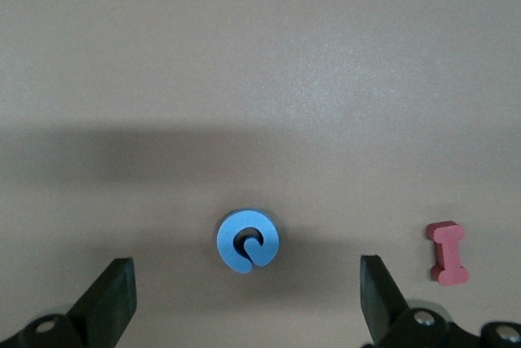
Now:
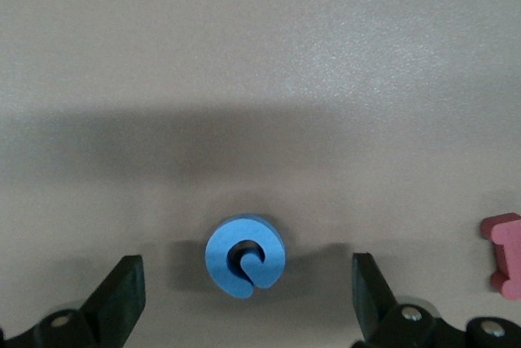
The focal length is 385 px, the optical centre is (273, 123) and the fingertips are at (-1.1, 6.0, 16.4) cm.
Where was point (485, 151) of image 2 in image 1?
[433, 173]
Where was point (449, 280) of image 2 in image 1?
[400, 269]
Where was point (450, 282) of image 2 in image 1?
[401, 271]
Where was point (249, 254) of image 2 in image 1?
[251, 238]
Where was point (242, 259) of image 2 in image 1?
[245, 242]
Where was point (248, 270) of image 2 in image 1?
[249, 251]
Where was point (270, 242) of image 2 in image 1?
[268, 230]
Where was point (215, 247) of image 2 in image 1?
[225, 231]
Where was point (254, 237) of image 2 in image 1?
[256, 225]
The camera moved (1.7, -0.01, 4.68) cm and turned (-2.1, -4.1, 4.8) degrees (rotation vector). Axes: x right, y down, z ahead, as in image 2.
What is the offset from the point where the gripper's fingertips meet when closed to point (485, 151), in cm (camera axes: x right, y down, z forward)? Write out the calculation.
In image 1: (433, 173)
Lens distortion: small
Corrected for the turn = (433, 173) rotated by (2.1, 4.1, -4.8) degrees = (469, 145)
Parallax in x = 469 − 485 = -16 px
Pixels from centre = 469 − 273 = 196 px
Depth = (focal length × move right − pixels from centre × move ahead) / parallax = (385 × 1.7 − 196 × 4.68) / (-16) = (654.5 − 917.28) / (-16) = -262.78 / (-16) = 16.4 cm
Right of the camera = (x − centre x) × depth / focal length = (485 − 273) × 16.4 / 385 = 9.0 cm
Down from the camera = (y − centre y) × depth / focal length = (151 − 123) × 16.4 / 385 = 1.2 cm
From the fingertips = (right, down, depth) − fingertips = (9.0, 1.2, 16.4) − (-1.1, 6.0, 16.4) = (10.1, -4.8, 0.0) cm
Between the fingers? no
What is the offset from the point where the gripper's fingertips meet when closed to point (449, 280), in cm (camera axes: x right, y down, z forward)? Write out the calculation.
In image 1: (400, 269)
Lens distortion: small
Corrected for the turn = (400, 269) rotated by (2.1, 4.1, -4.8) degrees = (441, 244)
Parallax in y = 244 − 280 = -36 px
Pixels from centre = 244 − 123 = 121 px
Depth = (focal length × move down − pixels from centre × move ahead) / parallax = (385 × (-0.01) − 121 × 4.68) / (-36) = (-3.85 − 566.28) / (-36) = -570.13 / (-36) = 15.8 cm
Right of the camera = (x − centre x) × depth / focal length = (449 − 273) × 15.8 / 385 = 7.2 cm
Down from the camera = (y − centre y) × depth / focal length = (280 − 123) × 15.8 / 385 = 6.4 cm
From the fingertips = (right, down, depth) − fingertips = (7.2, 6.4, 15.8) − (-1.1, 6.0, 16.4) = (8.3, 0.4, -0.6) cm
Between the fingers? no
